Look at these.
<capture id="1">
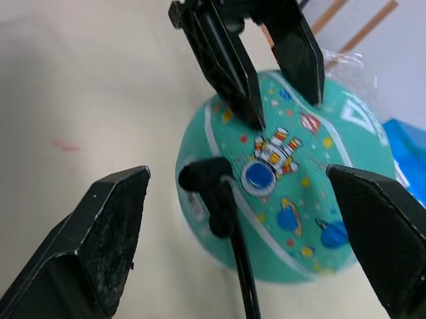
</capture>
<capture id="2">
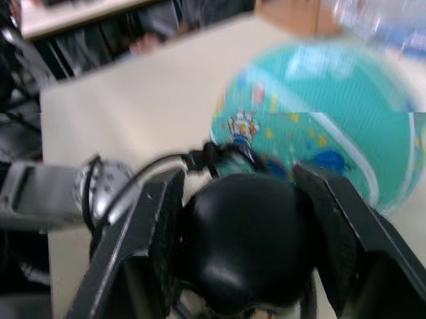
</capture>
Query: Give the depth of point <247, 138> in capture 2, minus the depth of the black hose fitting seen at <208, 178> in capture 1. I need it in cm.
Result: 7.0 cm.
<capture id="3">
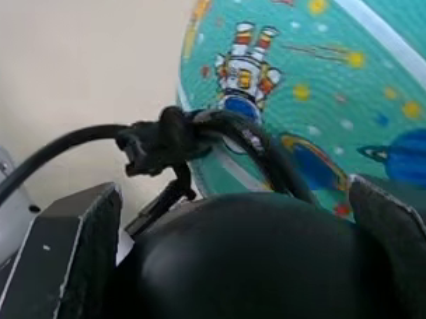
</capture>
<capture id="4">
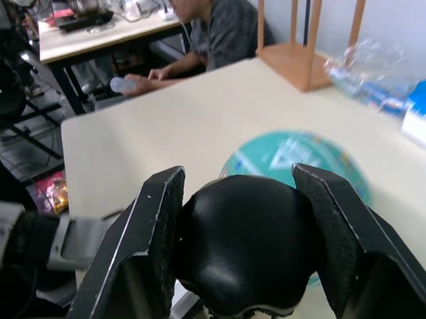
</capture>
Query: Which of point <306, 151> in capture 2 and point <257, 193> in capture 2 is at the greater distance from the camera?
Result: Point <306, 151> in capture 2.
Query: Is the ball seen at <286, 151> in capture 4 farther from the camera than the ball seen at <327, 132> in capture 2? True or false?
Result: True.
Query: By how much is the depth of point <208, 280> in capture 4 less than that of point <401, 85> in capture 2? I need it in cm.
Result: 10.5 cm.
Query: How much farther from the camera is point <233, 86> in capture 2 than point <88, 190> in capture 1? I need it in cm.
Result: 13.7 cm.
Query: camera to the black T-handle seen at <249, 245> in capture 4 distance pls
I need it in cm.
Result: Approx. 6.9 cm.
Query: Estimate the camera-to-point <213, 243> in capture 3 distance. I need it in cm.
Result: Approx. 8.0 cm.
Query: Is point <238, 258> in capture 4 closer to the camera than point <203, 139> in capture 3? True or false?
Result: True.
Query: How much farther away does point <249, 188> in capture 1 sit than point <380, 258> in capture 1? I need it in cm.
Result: Approx. 6.8 cm.
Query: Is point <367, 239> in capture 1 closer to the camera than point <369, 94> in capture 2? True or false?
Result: True.
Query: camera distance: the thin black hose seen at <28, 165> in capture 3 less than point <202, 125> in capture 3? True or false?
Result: False.
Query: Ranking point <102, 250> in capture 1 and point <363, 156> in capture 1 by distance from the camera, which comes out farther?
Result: Point <363, 156> in capture 1.
